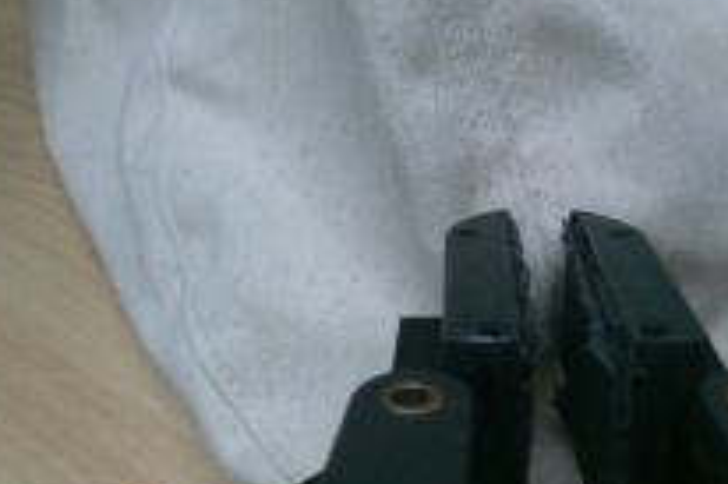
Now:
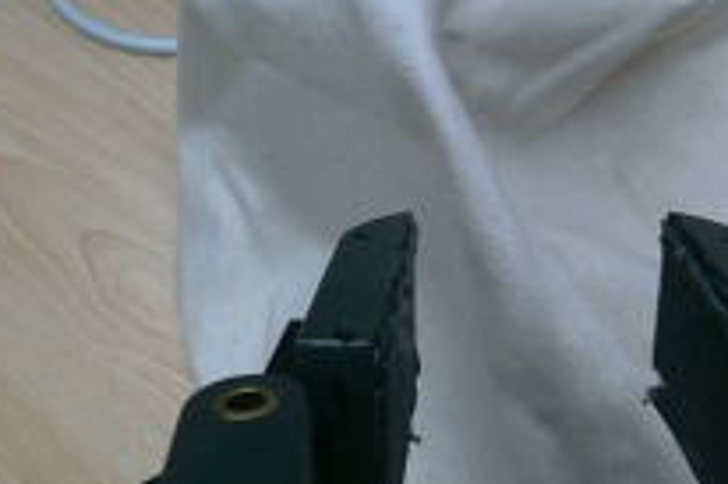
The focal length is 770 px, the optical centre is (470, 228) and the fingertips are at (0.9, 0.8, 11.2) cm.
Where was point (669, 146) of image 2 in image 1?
out of view
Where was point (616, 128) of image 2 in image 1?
out of view
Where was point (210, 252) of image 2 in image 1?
[58, 32]
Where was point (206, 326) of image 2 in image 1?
[62, 108]
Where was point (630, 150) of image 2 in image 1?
out of view
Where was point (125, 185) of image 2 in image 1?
out of view
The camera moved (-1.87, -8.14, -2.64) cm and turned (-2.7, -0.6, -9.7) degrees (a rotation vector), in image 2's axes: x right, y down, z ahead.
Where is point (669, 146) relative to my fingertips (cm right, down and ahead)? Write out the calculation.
In image 1: out of view, so can't triangulate
Depth by eye ≈ 24.2 cm
Right of the camera = (x − centre x) × depth / focal length = (669 − 470) × 24.2 / 770 = 6.3 cm
Down from the camera = (y − centre y) × depth / focal length = (146 − 228) × 24.2 / 770 = -2.6 cm
Offset = (right, down, depth) − fingertips = (6.3, -2.6, 24.2) − (0.9, 0.8, 11.2) = (5.4, -3.4, 13.0) cm
Is that point where the fingertips would close? no
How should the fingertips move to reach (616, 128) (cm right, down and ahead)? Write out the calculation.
In image 1: out of view, so can't triangulate
Depth by eye ≈ 24.3 cm
Right of the camera = (x − centre x) × depth / focal length = (616 − 470) × 24.3 / 770 = 4.6 cm
Down from the camera = (y − centre y) × depth / focal length = (128 − 228) × 24.3 / 770 = -3.2 cm
Offset = (right, down, depth) − fingertips = (4.6, -3.2, 24.3) − (0.9, 0.8, 11.2) = (3.7, -4.0, 13.1) cm
Is that point where the fingertips would close? no
